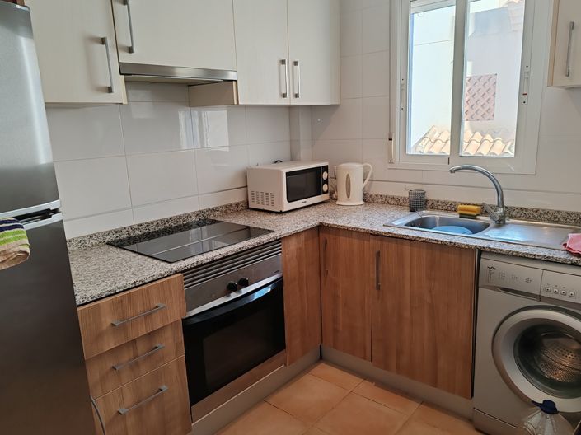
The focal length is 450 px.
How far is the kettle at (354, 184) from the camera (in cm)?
282.4
